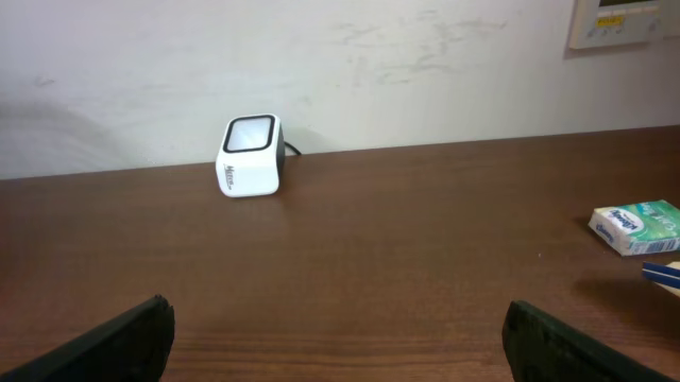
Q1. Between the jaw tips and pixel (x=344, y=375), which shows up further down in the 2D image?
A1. Pixel (x=344, y=375)

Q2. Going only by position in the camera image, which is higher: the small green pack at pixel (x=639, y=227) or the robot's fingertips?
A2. The small green pack at pixel (x=639, y=227)

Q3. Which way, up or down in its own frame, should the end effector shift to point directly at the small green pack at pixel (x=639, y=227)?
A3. Down

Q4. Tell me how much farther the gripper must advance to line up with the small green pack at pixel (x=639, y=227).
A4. 21.2 centimeters

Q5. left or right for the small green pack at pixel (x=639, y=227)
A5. Right

